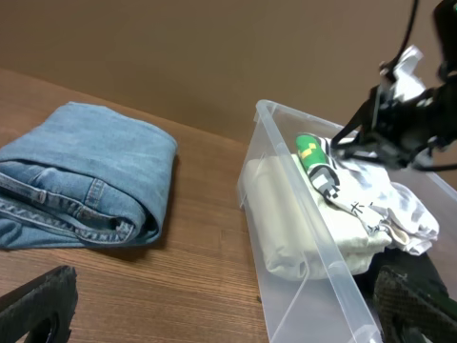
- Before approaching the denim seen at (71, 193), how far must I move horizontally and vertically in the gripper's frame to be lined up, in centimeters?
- 14.4 centimeters to the left, 6.9 centimeters down.
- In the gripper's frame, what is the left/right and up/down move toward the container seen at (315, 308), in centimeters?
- 6.1 centimeters to the right, 10.9 centimeters down.
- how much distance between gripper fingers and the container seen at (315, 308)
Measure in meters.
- 0.150 meters.
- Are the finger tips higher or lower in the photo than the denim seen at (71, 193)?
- Lower.
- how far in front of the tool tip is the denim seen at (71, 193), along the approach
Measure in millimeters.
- 173 millimeters.
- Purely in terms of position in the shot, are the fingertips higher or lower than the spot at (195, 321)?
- Higher.
